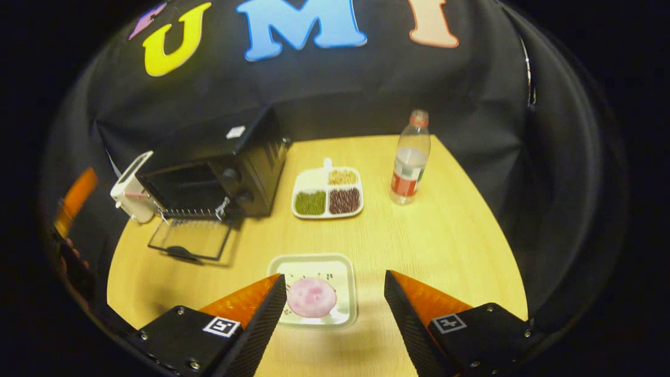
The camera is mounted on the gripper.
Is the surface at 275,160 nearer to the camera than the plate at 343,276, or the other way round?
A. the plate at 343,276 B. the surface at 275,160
A. the plate at 343,276
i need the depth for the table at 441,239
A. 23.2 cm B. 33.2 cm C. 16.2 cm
B. 33.2 cm
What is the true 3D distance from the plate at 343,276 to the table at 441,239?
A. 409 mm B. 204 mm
B. 204 mm
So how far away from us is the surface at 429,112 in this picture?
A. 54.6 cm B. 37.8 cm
A. 54.6 cm
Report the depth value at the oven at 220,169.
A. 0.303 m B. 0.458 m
A. 0.303 m
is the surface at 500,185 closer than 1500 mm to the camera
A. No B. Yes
B. Yes
